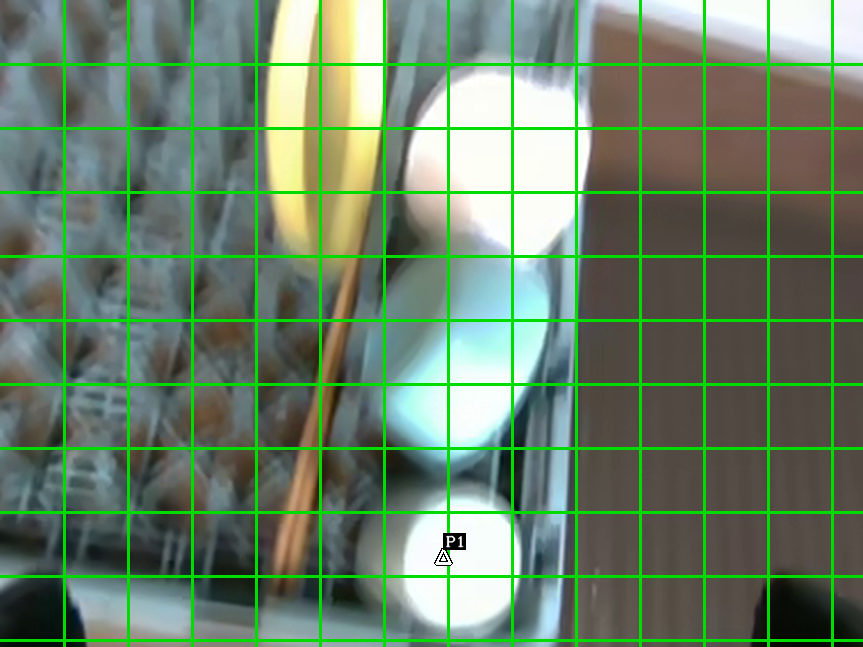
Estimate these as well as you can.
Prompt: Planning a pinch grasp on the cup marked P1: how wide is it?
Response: 67mm

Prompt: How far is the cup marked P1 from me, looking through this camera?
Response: 340mm

